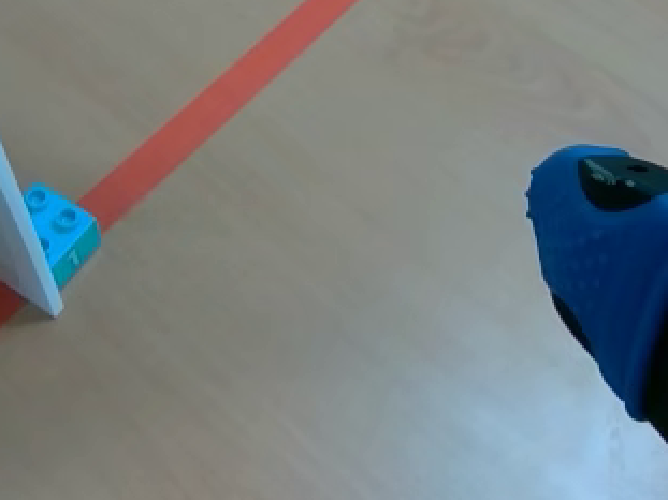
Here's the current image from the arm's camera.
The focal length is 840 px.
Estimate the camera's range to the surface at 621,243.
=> 10.5 cm
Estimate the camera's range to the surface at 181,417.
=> 32.4 cm
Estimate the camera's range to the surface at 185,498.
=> 31.2 cm
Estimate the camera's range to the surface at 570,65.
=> 41.5 cm
